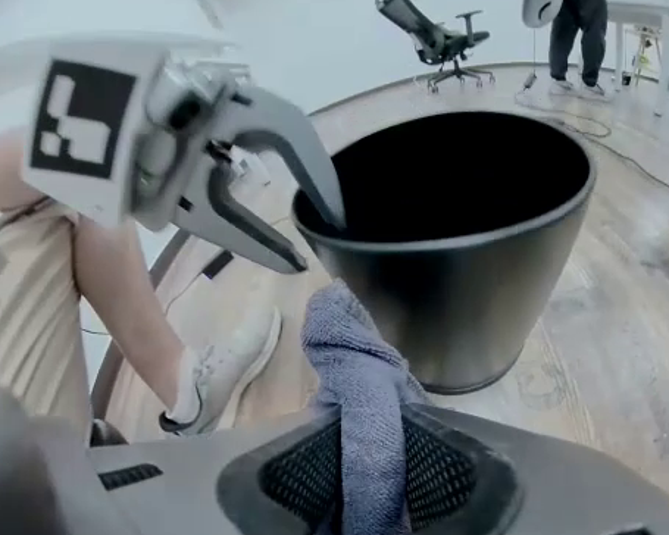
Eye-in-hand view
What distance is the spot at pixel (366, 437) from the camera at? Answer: 2.7 inches.
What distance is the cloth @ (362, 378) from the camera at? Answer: 3.4 inches.
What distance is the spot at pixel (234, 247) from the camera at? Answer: 6.1 inches.
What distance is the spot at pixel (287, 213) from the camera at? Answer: 34.0 inches.
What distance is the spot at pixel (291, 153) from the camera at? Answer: 5.5 inches.
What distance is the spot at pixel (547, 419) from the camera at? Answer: 6.0 inches.
